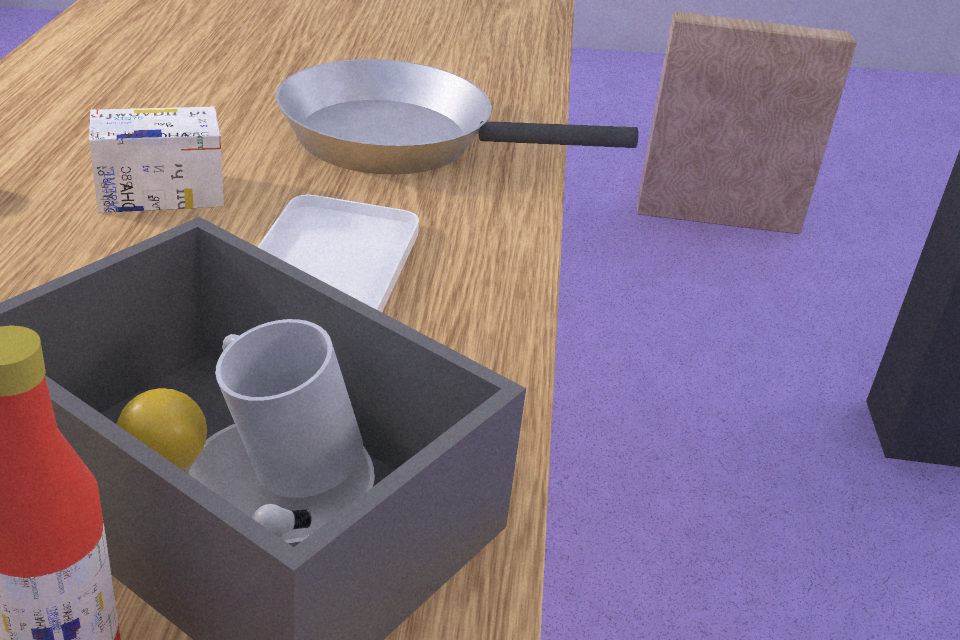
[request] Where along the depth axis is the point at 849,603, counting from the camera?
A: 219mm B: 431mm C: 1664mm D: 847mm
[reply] C
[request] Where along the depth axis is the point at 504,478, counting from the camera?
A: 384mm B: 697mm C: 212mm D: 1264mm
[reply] B
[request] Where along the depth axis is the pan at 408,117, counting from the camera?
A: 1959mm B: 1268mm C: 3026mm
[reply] B
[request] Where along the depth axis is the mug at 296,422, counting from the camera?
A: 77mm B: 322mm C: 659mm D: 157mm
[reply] C
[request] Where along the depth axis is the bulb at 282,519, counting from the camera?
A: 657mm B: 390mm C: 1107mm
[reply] A
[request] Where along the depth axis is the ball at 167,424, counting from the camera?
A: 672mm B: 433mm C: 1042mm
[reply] A
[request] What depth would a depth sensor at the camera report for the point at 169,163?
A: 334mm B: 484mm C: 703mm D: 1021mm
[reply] D
